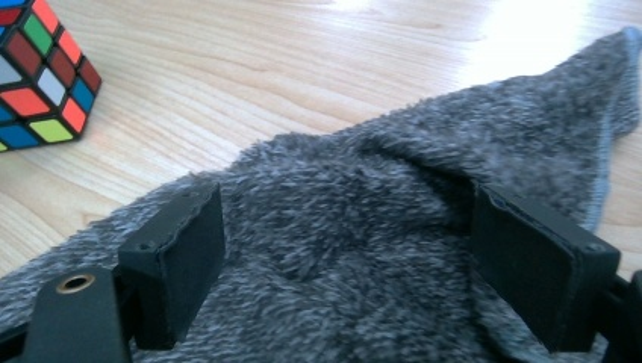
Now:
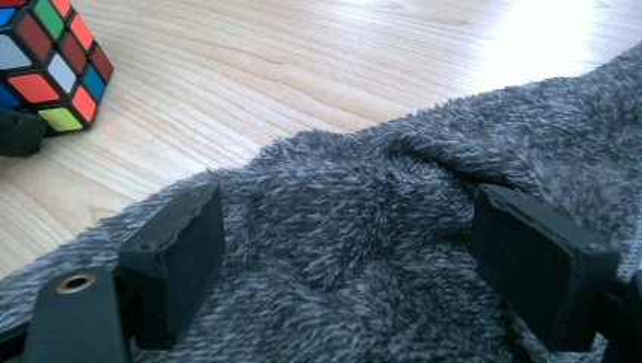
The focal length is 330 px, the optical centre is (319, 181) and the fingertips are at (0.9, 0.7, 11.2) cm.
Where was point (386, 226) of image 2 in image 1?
[358, 219]
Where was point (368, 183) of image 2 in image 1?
[338, 180]
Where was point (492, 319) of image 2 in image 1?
[458, 303]
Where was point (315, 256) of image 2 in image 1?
[290, 249]
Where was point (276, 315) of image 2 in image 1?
[256, 305]
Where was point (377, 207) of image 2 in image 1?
[348, 202]
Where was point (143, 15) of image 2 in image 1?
[129, 28]
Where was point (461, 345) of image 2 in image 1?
[424, 325]
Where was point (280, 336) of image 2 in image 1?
[260, 324]
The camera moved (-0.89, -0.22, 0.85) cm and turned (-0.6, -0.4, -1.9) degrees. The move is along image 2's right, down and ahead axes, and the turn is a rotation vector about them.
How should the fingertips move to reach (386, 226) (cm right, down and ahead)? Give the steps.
In image 1: (358, 219)
Lens distortion: small
Corrected for the turn = (358, 219) rotated by (0.6, 0.4, 1.9) degrees = (359, 217)
Parallax in x = 359 - 386 = -27 px
Pixels from centre = 359 - 319 = 40 px
Depth = (focal length · move right - pixels from centre · move ahead) / parallax = (330 · (-0.89) - 40 · 0.85) / (-27) = (-293.7 - 34) / (-27) = -327.7 / (-27) = 12.1 cm
Right of the camera = (x - centre x) · depth / focal length = (386 - 319) · 12.1 / 330 = 2.5 cm
Down from the camera = (y - centre y) · depth / focal length = (226 - 181) · 12.1 / 330 = 1.6 cm
From the fingertips = (right, down, depth) - fingertips = (2.5, 1.6, 12.1) - (0.9, 0.7, 11.2) = (1.6, 0.9, 0.9) cm
Between the fingers? maybe
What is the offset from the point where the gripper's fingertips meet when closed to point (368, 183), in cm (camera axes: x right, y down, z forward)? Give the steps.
In image 1: (338, 180)
Lens distortion: small
Corrected for the turn = (338, 180) rotated by (0.6, 0.4, 1.9) degrees = (340, 177)
Parallax in x = 340 - 368 = -28 px
Pixels from centre = 340 - 319 = 21 px
Depth = (focal length · move right - pixels from centre · move ahead) / parallax = (330 · (-0.89) - 21 · 0.85) / (-28) = (-293.7 - 17.85) / (-28) = -311.55 / (-28) = 11.1 cm
Right of the camera = (x - centre x) · depth / focal length = (368 - 319) · 11.1 / 330 = 1.6 cm
Down from the camera = (y - centre y) · depth / focal length = (183 - 181) · 11.1 / 330 = 0.1 cm
From the fingertips = (right, down, depth) - fingertips = (1.6, 0.1, 11.1) - (0.9, 0.7, 11.2) = (0.7, -0.6, -0.1) cm
Between the fingers? yes
